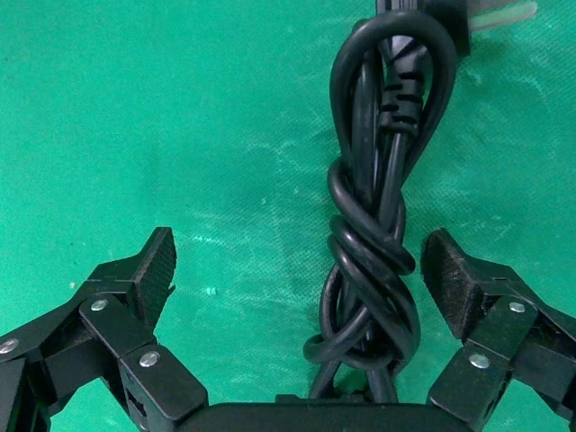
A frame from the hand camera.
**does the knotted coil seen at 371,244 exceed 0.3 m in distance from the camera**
no

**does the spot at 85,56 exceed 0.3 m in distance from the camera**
no

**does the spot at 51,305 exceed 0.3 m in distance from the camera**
no

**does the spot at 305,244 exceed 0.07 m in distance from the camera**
yes

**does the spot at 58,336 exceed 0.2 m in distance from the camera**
no

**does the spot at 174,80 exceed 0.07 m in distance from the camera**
yes

